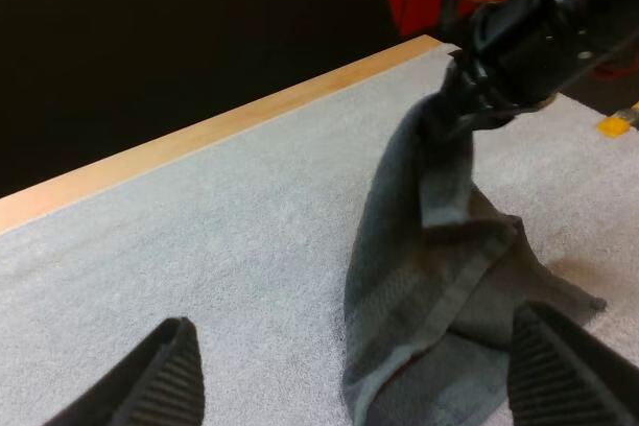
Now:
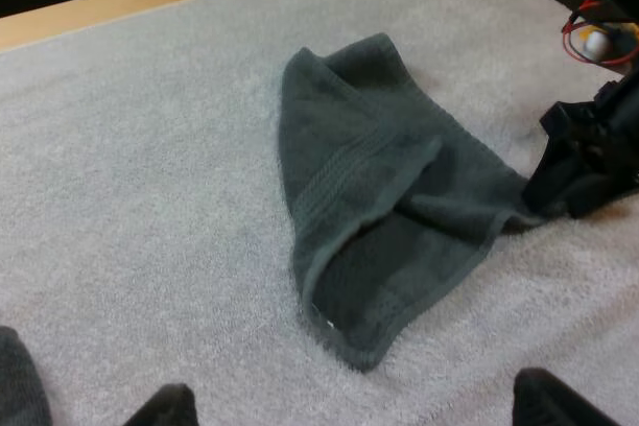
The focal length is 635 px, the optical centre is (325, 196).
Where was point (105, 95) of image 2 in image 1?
[155, 239]
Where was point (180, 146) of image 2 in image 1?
[226, 281]
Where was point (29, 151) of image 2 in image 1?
[89, 302]
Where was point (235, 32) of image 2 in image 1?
[268, 165]
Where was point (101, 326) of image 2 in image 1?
out of view
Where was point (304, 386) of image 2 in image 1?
out of view
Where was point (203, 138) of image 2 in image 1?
[247, 270]
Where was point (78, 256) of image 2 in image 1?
hidden
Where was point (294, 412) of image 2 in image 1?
out of view
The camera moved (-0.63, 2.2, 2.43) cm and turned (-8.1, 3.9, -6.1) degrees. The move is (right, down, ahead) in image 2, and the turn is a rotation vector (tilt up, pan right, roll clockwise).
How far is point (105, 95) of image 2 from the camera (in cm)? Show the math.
Match in image 1: (155, 239)
Lens distortion: small
Without the rotation = (155, 239) rotated by (8.1, -3.9, 6.1) degrees = (108, 128)
Shift in y = 128 - 95 = 33 px
Pixels from centre = 128 - 196 = -68 px
Depth = (focal length * move down - pixels from centre * move ahead) / shift = (635 * 2.2 - (-68) * 2.43) / 33 = (1397 - (-165.24)) / 33 = 1562.24 / 33 = 47.3 cm
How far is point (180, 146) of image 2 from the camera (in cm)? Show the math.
Match in image 1: (226, 281)
Lens distortion: small
Without the rotation = (226, 281) rotated by (8.1, -3.9, 6.1) degrees = (178, 178)
Shift in y = 178 - 146 = 32 px
Pixels from centre = 178 - 196 = -18 px
Depth = (focal length * move down - pixels from centre * move ahead) / shift = (635 * 2.2 - (-18) * 2.43) / 32 = (1397 - (-43.74)) / 32 = 1440.74 / 32 = 45.0 cm
